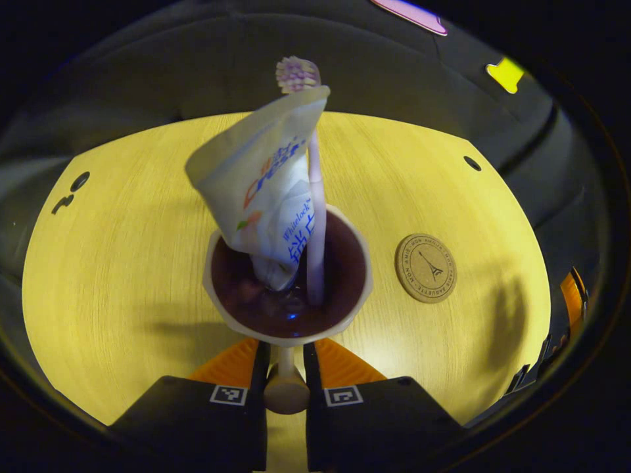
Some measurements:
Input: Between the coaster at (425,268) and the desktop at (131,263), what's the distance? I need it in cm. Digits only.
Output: 33.1
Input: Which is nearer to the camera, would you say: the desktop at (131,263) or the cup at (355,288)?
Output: cup
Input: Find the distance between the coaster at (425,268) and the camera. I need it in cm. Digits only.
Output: 22.0
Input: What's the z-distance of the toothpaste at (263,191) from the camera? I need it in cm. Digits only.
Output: 6.0
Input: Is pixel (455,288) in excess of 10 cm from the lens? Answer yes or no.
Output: Yes
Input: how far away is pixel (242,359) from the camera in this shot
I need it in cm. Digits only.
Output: 9.1
